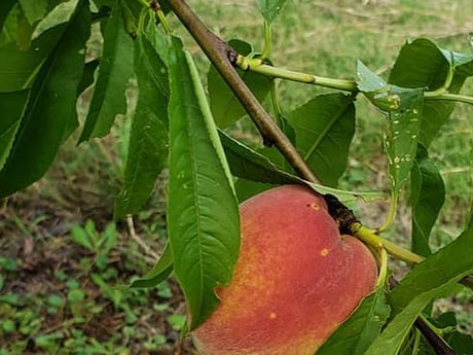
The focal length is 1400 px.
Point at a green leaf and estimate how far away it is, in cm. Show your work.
Pixel: (198, 192)
Edges: (176, 38), (209, 314)
Apparent size = √((209 - 176)² + (314 - 38)²) = 278 px
True size ≈ 9.1 cm
Distance = focal length · true size / apparent size = 1400 · 9.1 / 278 = 45.8 cm
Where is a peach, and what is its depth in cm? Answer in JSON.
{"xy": [285, 288], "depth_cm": 49.3}
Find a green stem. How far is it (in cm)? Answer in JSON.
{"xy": [330, 80], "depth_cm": 54.6}
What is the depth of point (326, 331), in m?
0.502
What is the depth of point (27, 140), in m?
0.613
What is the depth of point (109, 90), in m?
0.618
